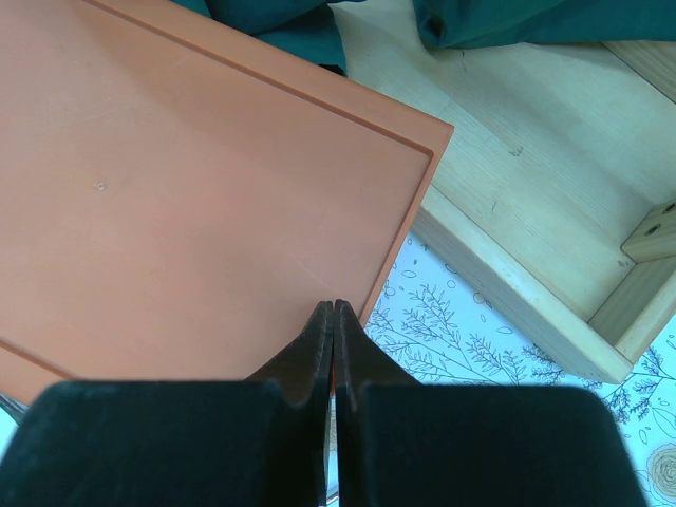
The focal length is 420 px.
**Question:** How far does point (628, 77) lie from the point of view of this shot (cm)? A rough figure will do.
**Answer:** 33 centimeters

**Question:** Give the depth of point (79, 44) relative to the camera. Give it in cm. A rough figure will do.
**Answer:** 16 centimeters

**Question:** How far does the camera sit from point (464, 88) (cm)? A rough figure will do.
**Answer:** 32 centimeters

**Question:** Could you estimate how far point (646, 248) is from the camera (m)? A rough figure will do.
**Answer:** 0.29 meters

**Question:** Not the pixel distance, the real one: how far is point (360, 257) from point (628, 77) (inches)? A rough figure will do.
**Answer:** 13 inches

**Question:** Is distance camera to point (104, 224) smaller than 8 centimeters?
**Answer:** no

